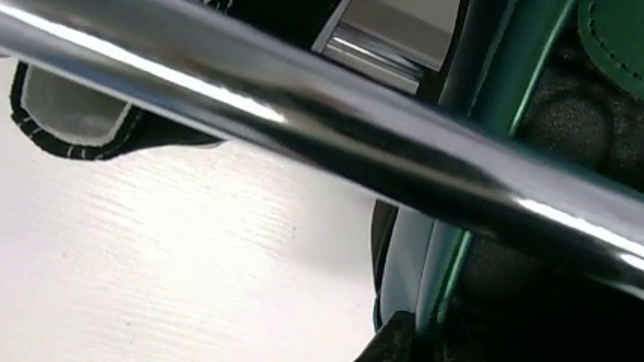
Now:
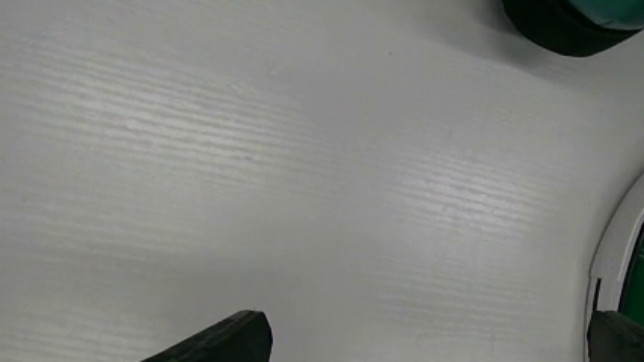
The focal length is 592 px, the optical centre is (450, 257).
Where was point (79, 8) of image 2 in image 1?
out of view
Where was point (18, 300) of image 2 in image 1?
out of view
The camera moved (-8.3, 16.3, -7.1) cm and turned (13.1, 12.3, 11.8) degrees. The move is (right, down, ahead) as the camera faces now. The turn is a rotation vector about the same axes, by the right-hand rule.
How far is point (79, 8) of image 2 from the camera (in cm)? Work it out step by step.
Same point in image 1: out of view, so can't triangulate
Depth by eye ≈ 24.7 cm
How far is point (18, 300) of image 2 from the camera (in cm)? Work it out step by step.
Same point in image 1: out of view, so can't triangulate
Depth by eye ≈ 25.0 cm
